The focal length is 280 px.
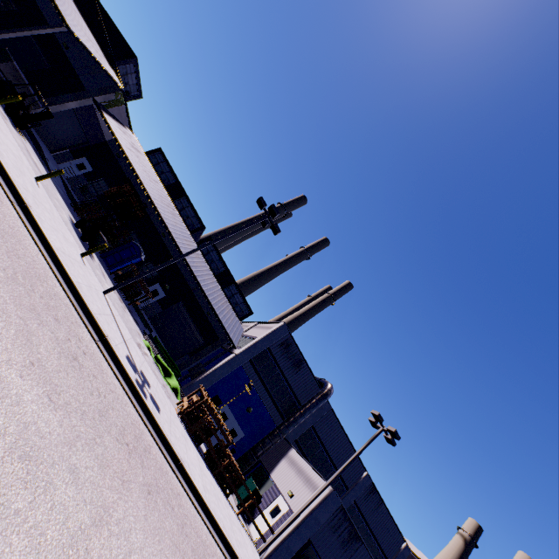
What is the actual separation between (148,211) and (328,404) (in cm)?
2614

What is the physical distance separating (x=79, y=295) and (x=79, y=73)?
79.5 ft

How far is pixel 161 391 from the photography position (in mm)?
13602

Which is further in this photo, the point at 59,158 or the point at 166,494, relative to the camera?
the point at 59,158

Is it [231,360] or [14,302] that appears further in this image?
[231,360]

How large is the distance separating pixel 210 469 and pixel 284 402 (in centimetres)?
1057

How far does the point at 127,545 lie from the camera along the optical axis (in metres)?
4.55

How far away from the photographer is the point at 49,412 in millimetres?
4531

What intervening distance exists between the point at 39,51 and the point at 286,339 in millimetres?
31008

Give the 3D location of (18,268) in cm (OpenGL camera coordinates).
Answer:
(-607, 25, -650)

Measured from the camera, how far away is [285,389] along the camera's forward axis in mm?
24422

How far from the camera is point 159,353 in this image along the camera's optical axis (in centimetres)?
2158

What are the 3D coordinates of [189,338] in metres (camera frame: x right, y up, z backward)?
(-9.43, -6.15, -29.16)

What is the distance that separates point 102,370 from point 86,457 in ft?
12.3

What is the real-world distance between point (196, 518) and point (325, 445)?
1883cm

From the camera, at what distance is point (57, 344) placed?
20.4 feet

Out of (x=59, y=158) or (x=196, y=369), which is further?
(x=59, y=158)

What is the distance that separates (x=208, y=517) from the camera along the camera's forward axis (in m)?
9.75

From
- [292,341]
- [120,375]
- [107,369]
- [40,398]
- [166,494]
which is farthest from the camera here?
[292,341]

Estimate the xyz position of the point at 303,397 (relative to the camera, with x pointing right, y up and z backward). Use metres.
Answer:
(2.13, -10.50, -24.80)

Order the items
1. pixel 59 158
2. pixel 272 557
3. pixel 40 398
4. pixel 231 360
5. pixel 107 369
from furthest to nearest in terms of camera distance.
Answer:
pixel 59 158, pixel 231 360, pixel 272 557, pixel 107 369, pixel 40 398

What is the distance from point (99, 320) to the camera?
957 centimetres

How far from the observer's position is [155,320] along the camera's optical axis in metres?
28.2
